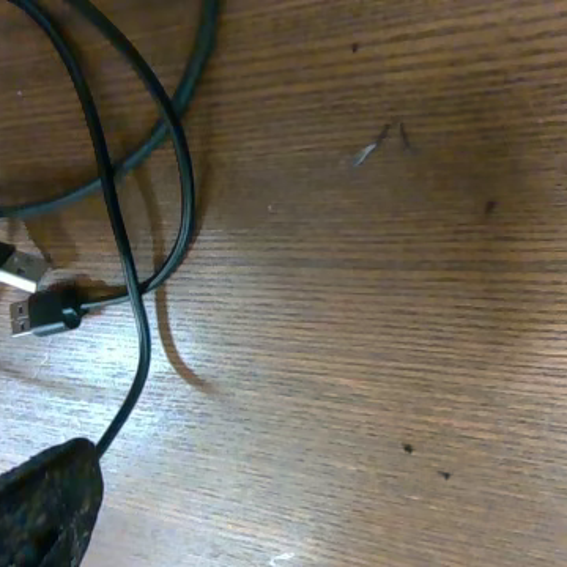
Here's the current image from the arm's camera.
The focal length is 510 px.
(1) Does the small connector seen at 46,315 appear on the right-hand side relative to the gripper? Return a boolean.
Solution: False
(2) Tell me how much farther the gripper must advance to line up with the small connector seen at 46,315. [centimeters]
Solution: ~8.3 cm.
